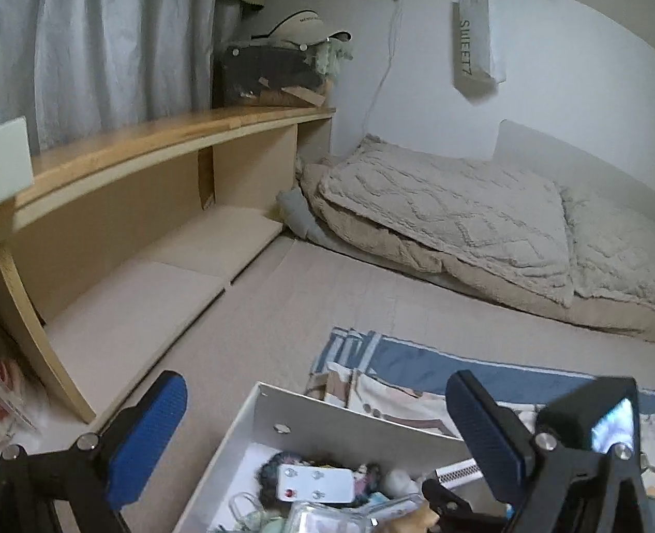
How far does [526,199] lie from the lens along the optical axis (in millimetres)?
751

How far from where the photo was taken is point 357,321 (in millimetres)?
565

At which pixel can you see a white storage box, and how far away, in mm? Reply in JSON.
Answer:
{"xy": [317, 419], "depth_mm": 284}

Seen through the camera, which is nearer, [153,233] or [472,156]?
[153,233]

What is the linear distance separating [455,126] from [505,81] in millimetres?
249

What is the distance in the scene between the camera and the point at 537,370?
488 millimetres

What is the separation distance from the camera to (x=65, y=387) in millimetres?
235

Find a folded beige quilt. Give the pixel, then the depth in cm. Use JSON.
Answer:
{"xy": [472, 215], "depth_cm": 71.4}

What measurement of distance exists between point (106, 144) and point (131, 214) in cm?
34.8

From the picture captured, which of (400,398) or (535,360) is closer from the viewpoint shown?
(400,398)

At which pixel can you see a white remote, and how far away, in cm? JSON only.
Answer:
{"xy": [315, 483], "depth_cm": 25.9}

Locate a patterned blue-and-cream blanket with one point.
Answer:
[550,396]

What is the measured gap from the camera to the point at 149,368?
390 millimetres

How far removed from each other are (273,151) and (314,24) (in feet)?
1.352

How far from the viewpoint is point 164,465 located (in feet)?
0.918

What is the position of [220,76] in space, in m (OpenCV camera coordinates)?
(-0.322, -0.595, 0.820)

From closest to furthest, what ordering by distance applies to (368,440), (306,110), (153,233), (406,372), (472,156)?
(368,440), (406,372), (153,233), (306,110), (472,156)

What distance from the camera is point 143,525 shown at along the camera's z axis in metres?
0.208

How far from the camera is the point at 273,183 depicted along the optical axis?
0.809 meters

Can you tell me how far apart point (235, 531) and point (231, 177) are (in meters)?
0.816

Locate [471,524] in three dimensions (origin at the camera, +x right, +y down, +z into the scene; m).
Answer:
(0.086, 0.146, 0.124)
